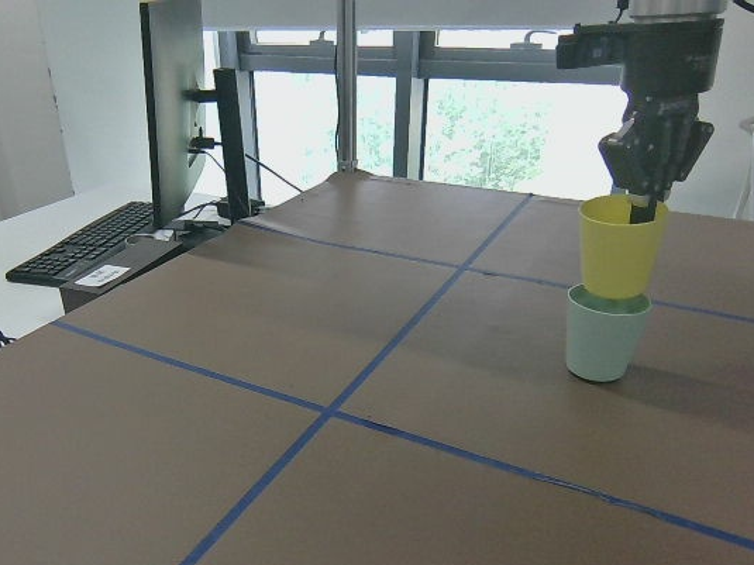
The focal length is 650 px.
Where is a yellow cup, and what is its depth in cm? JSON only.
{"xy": [619, 250], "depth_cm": 60.4}
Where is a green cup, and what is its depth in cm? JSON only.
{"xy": [606, 327], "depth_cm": 62.8}
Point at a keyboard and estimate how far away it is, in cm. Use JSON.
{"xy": [96, 243], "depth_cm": 128.7}
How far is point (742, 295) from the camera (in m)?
0.832
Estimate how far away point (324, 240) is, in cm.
103.9
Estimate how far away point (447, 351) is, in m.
0.728
